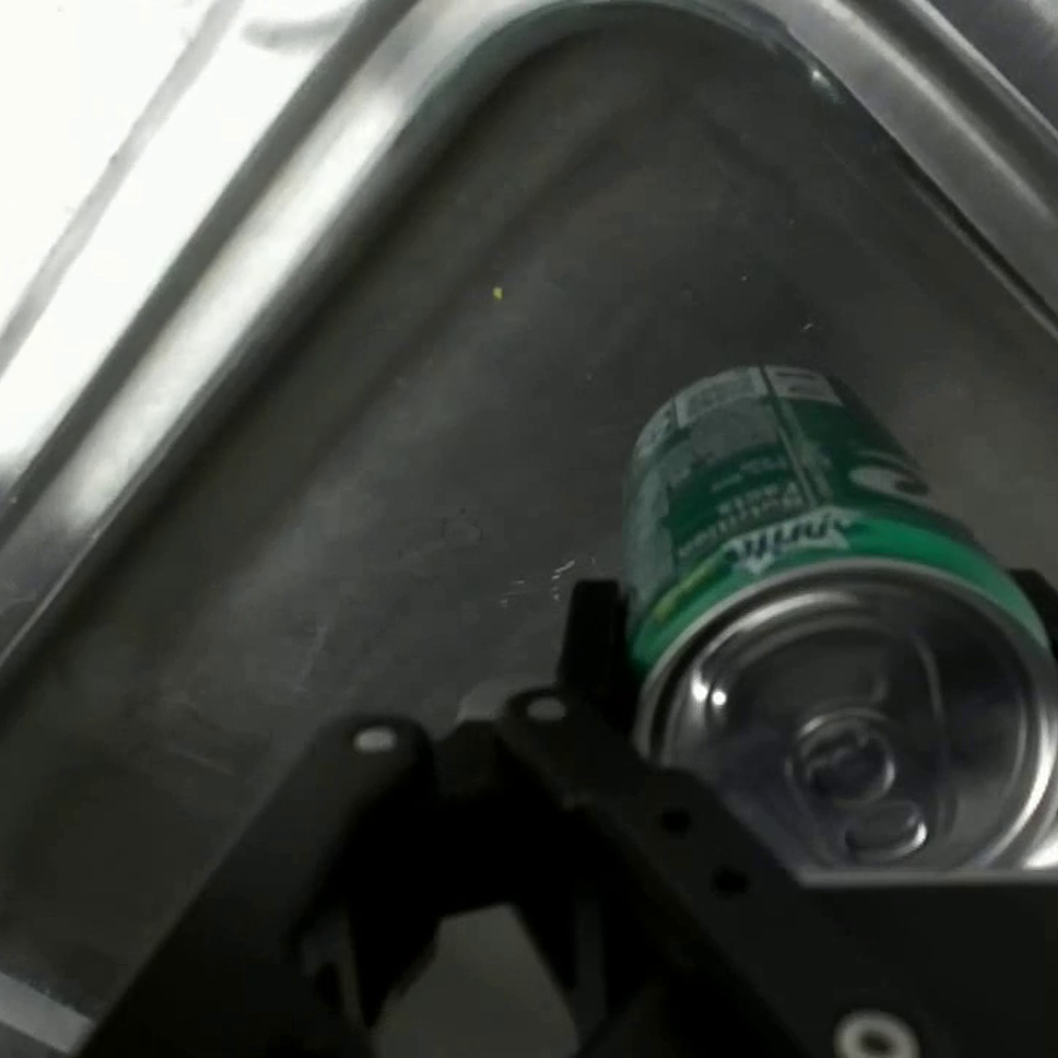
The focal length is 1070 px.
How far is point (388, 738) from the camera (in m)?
0.12
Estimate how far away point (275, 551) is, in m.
0.41
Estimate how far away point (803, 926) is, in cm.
7.9
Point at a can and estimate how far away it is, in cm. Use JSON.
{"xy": [842, 663], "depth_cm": 13.5}
